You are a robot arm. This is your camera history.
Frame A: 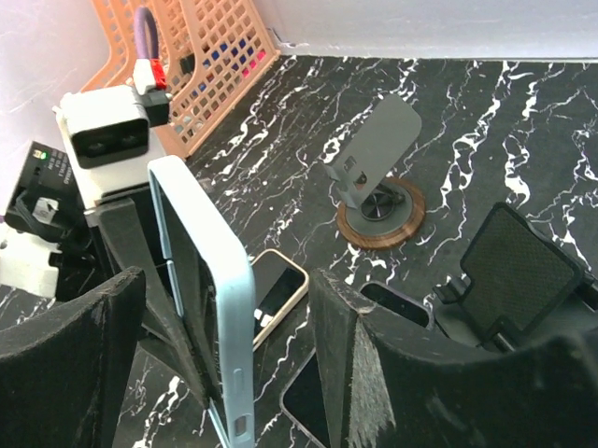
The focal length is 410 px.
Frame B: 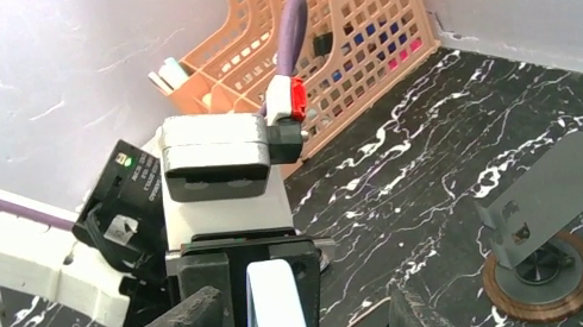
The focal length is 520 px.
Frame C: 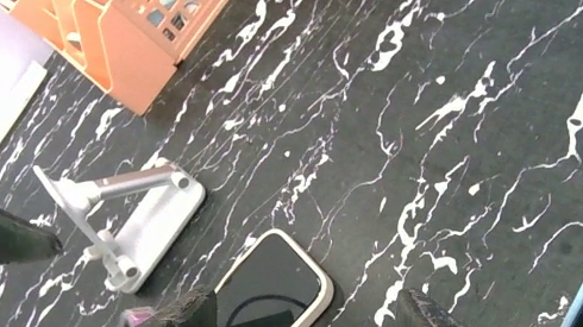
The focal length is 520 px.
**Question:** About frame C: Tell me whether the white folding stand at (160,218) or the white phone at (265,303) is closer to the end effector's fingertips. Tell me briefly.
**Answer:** The white phone sits closer.

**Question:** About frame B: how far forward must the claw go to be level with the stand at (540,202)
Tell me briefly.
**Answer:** Approximately 0.179 metres.

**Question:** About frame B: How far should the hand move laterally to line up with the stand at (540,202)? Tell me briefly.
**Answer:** Looks like 0.166 metres right.

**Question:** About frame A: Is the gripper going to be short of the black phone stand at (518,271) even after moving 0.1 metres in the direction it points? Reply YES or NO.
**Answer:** NO

